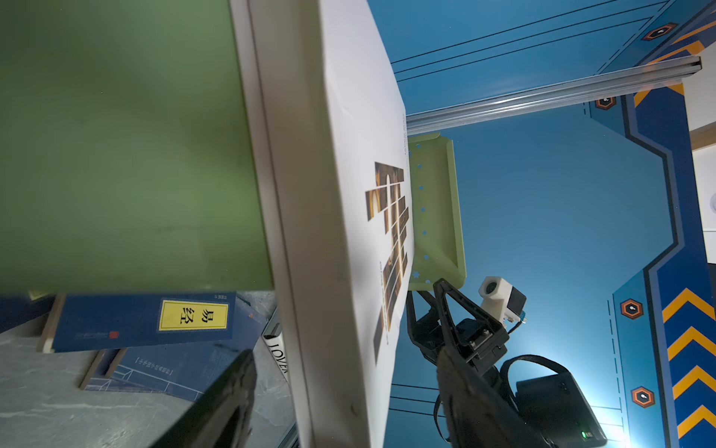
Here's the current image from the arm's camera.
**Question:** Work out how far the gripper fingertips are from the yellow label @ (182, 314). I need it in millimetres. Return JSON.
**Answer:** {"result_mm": 292}

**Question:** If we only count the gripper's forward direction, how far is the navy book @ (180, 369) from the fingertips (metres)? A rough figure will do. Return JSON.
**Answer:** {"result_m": 0.14}

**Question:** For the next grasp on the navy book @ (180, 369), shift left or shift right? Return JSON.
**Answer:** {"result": "left"}

